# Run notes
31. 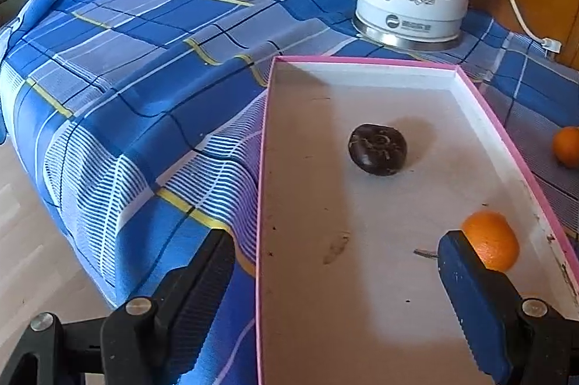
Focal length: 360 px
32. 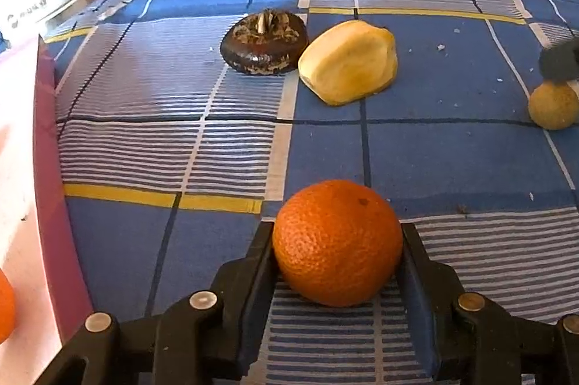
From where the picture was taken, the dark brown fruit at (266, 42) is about 18 cm away.
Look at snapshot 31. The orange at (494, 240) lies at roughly 18 cm from the camera.
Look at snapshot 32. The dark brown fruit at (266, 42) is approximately 5 cm in width.
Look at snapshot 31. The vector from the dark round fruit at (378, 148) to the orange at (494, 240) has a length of 10 cm.
